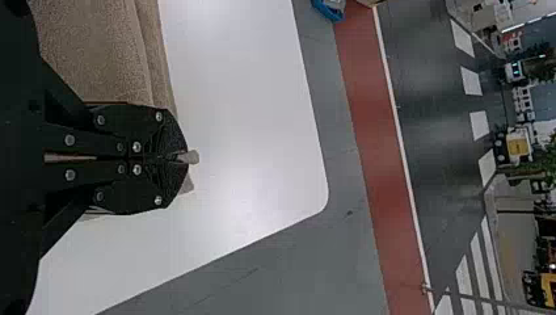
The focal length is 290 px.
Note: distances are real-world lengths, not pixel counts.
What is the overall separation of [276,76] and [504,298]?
6.913 metres

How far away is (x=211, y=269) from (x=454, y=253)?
11.760 feet

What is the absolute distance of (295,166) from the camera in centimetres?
44.6

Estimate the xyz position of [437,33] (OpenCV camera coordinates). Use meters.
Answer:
(2.525, -2.001, 4.599)

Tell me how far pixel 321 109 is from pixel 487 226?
5.133 m

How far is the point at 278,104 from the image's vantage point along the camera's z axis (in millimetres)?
438

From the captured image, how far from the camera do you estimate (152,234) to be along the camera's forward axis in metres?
0.282

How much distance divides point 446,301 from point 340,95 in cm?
271.0

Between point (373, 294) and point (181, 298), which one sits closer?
point (181, 298)

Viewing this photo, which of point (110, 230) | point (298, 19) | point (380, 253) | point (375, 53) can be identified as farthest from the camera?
point (375, 53)

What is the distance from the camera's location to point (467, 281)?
152.08 inches

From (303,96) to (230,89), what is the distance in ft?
0.495

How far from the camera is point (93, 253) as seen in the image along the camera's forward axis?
0.245m

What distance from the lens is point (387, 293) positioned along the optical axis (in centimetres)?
223.9

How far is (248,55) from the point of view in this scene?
40.7 cm

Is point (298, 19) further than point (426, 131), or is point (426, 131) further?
point (426, 131)

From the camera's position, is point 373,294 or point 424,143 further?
point 424,143

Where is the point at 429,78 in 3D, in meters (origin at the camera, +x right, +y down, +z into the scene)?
(2.036, -1.082, 3.916)

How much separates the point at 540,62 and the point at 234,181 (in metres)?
14.765

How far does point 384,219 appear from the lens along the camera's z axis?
93.47 inches

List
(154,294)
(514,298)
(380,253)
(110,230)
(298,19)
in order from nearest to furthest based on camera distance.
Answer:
(110,230), (154,294), (298,19), (380,253), (514,298)

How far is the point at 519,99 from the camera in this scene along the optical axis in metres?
11.576

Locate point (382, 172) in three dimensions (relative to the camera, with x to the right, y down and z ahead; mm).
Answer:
(861, 140, 2452)
